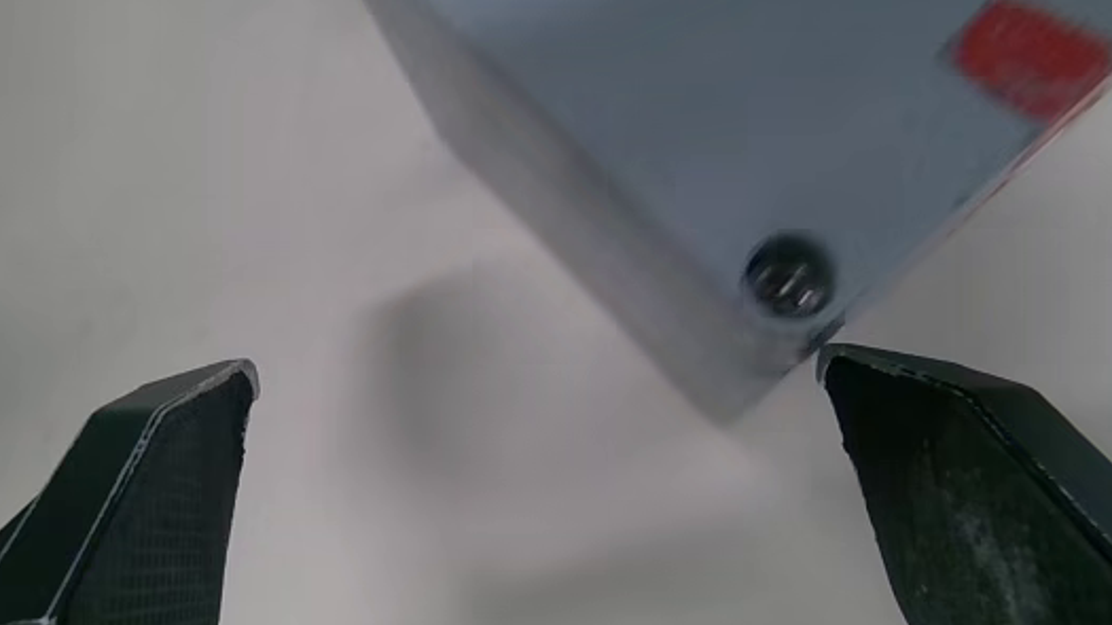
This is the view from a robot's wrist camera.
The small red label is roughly 1.3cm across.
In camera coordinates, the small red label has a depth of 7.9cm.
